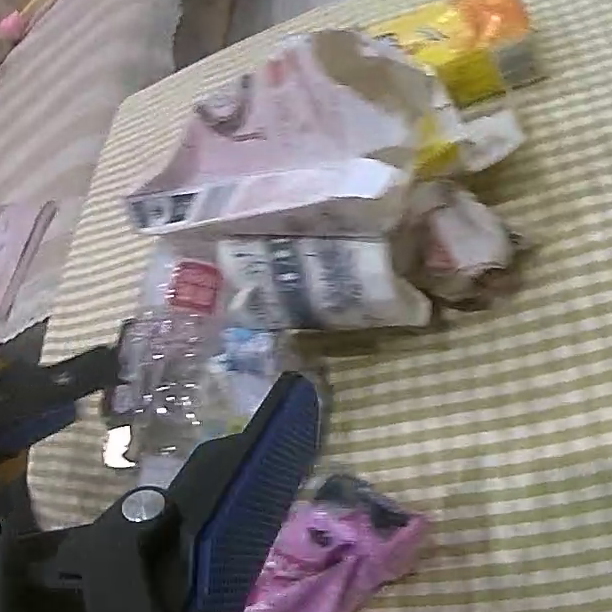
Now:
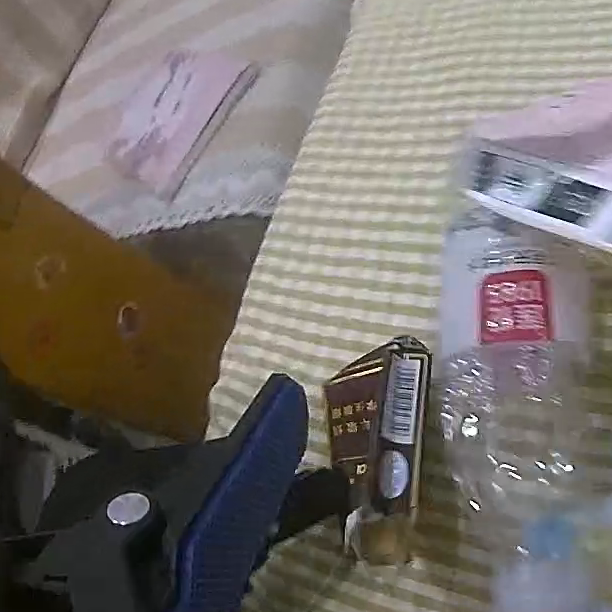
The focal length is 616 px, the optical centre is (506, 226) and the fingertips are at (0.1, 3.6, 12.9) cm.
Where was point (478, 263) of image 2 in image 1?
[165, 275]
